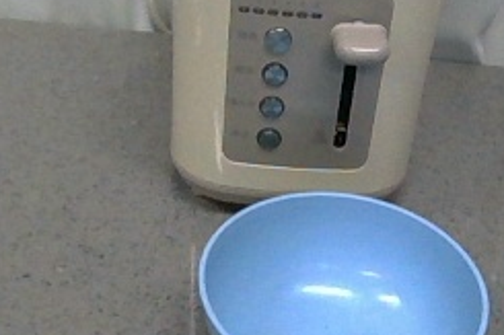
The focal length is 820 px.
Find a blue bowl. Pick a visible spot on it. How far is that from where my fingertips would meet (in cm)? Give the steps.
Where the fingertips would meet: at (323, 313), depth ≈ 10.2 cm
Blue bowl: at (344, 301), depth ≈ 43.9 cm
Ahead = object depth − fingertip depth = 43.9 − 10.2 = 33.7 cm
Right of the fingertips ≈ 4.6 cm
Down from the fingertips ≈ 5.5 cm
Total distance = √(ahead² + right² + down²) = √(33.7² + 4.6² + 5.5²) = 34.5 cm
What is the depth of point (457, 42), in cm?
69.9
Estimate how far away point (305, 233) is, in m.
0.439
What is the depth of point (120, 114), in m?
0.605
